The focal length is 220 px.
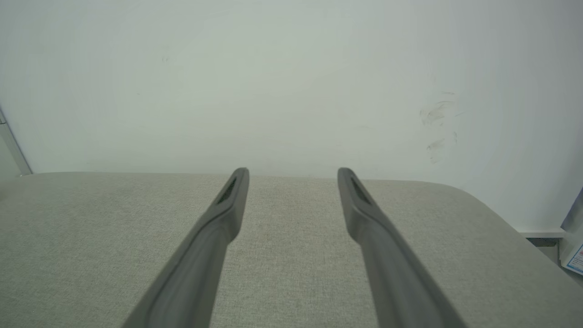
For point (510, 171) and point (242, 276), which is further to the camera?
point (510, 171)

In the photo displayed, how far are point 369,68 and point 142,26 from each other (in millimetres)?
604

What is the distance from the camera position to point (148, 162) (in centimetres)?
72.3

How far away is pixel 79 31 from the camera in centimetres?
58.2

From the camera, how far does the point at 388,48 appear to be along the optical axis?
0.549 metres

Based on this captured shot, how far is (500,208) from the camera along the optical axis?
0.690 meters

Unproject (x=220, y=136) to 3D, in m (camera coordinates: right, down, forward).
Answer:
(-0.211, -0.074, 0.667)

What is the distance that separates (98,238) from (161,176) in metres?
0.217

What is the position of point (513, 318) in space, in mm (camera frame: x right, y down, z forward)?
(226, 160, 208)

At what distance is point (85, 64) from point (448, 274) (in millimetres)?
955

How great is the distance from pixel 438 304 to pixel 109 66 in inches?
33.21

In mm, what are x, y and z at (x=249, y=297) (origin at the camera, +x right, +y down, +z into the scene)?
(-42, 141, 226)

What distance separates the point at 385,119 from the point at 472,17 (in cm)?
30.4

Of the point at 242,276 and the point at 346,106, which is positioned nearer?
the point at 242,276

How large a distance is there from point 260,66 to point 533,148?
81.4 cm

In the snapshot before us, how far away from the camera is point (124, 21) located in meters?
0.567

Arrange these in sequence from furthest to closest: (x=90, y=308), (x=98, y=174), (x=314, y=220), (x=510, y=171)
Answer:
(x=510, y=171)
(x=98, y=174)
(x=314, y=220)
(x=90, y=308)

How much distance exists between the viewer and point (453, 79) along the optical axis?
563 mm

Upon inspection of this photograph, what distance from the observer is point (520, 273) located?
25.9 centimetres

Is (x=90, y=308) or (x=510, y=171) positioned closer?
(x=90, y=308)

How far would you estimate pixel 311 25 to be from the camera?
0.542 m

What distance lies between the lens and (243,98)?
2.034 ft

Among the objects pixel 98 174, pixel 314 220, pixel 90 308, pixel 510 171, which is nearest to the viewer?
pixel 90 308
